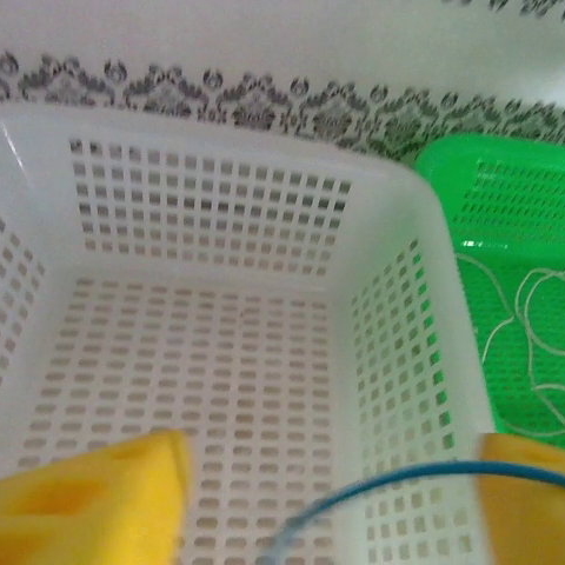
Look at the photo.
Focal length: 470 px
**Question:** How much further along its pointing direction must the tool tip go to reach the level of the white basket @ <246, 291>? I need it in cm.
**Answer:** 22.3 cm.

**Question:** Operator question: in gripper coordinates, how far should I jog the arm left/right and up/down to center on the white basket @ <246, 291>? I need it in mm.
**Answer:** 61 mm to the left; 75 mm down.

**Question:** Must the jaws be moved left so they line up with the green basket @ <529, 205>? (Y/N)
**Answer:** N.

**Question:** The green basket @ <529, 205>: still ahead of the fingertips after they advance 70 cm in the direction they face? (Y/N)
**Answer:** N.

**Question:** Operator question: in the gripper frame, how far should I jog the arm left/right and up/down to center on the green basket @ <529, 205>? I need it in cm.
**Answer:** 16.2 cm to the right; 3.5 cm down.

